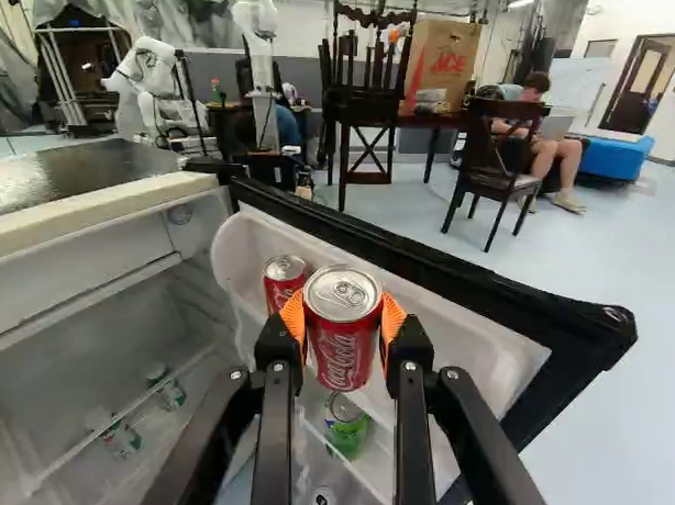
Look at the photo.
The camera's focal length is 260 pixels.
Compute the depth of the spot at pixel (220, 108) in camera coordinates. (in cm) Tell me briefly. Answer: About 250 centimeters from the camera.
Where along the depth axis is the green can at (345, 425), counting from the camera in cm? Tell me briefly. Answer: That's 35 centimeters.
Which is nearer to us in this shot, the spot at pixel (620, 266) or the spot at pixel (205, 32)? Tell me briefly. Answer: The spot at pixel (620, 266) is the nearer one.
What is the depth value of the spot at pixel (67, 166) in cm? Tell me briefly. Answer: About 41 centimeters.
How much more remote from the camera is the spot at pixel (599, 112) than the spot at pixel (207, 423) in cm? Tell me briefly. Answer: That's about 511 centimeters.
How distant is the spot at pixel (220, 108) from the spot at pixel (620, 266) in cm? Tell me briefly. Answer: Around 343 centimeters, point to point.
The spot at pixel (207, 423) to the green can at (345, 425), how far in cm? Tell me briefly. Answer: I'd say 31 centimeters.
